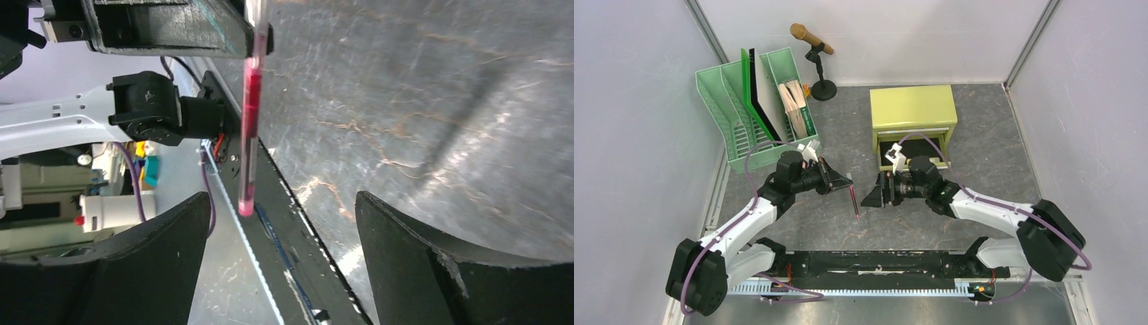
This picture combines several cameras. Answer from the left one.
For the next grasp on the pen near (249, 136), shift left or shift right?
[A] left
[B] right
A

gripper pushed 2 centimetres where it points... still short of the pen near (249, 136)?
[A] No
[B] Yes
B

